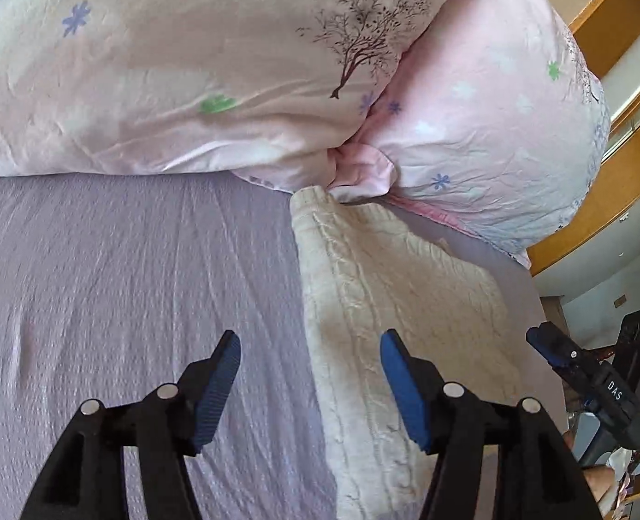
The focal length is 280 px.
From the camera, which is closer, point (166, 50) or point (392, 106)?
point (166, 50)

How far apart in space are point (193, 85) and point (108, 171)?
94 mm

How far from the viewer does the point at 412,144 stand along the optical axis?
254mm

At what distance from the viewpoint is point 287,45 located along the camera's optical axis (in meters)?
0.146

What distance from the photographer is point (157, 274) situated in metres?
0.162

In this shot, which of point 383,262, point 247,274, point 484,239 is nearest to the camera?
point 247,274

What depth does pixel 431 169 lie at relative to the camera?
0.274m

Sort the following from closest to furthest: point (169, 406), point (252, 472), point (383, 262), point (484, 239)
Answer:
point (169, 406) → point (252, 472) → point (383, 262) → point (484, 239)

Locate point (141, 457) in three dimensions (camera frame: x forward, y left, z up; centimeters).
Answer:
(4.6, 4.3, -4.8)

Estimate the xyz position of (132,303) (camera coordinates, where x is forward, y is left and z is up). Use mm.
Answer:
(145, 114, -26)

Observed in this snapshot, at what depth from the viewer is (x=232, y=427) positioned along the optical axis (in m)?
0.138

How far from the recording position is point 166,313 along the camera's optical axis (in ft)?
0.505

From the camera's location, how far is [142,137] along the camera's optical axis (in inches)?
5.97

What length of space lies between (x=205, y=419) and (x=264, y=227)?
0.172 m

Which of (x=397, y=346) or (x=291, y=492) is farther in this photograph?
(x=291, y=492)

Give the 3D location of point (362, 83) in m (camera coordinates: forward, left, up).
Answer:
(0.199, -0.036, 0.145)

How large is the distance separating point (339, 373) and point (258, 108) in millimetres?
176

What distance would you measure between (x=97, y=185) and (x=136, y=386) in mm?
152

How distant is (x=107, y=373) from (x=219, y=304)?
8.6 cm

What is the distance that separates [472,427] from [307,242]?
16.2 centimetres

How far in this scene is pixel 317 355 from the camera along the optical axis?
15.1 cm

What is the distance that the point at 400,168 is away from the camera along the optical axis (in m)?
0.281

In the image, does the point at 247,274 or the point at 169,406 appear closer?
the point at 169,406
